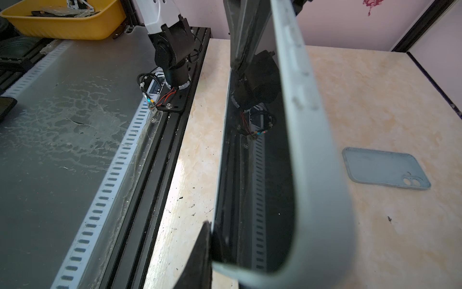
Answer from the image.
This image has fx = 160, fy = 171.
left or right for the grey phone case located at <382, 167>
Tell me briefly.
Right, I think.
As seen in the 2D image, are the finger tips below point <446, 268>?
No.
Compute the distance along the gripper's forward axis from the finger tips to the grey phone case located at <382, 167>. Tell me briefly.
8.4 inches from the fingertips.
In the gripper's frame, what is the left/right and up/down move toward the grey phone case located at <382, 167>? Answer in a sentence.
It's 13.3 inches to the right and 4.8 inches down in the gripper's frame.
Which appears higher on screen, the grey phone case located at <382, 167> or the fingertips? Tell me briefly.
The grey phone case located at <382, 167> is higher in the frame.
